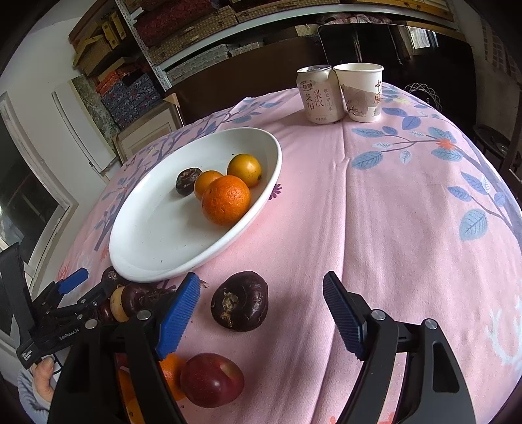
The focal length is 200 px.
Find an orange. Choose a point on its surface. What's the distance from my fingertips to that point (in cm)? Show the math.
Where the fingertips would meet: pixel (264, 277), depth ≈ 12.9 cm
Orange: pixel (225, 202), depth ≈ 16.5 cm
Forward = object depth - fingertip depth = 16.5 - 12.9 = 3.6 cm
Right of the fingertips ≈ -3.2 cm
Down from the fingertips ≈ -5.3 cm
Distance = √(forward² + right² + down²) = √(3.6² + (-3.2)² + (-5.3)²) = 7.2 cm
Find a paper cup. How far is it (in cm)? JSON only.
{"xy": [359, 80], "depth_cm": 18.9}
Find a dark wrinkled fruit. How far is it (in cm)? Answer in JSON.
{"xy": [240, 302], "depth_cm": 12.7}
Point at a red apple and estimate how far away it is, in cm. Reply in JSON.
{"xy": [211, 380], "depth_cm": 8.5}
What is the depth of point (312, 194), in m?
0.191
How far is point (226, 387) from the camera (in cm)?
8.6
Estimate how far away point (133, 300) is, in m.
0.143
